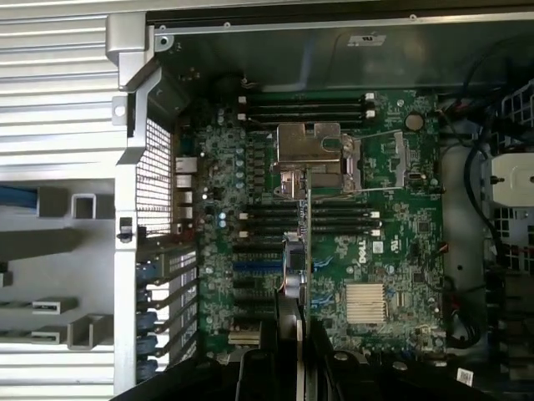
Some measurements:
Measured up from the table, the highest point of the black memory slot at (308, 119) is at 16 mm.
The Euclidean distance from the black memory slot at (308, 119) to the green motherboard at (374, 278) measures 202 mm.
